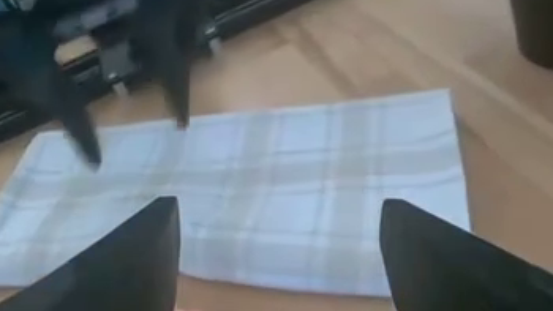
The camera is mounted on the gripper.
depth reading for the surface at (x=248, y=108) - 45.2 cm
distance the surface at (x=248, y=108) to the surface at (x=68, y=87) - 22.0 cm
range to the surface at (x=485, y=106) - 37.9 cm
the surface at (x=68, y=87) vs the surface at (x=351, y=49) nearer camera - The surface at (x=68, y=87)
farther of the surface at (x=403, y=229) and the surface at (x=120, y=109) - The surface at (x=120, y=109)
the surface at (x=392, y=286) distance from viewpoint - 10.3 cm
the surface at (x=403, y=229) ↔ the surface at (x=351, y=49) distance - 39.7 cm
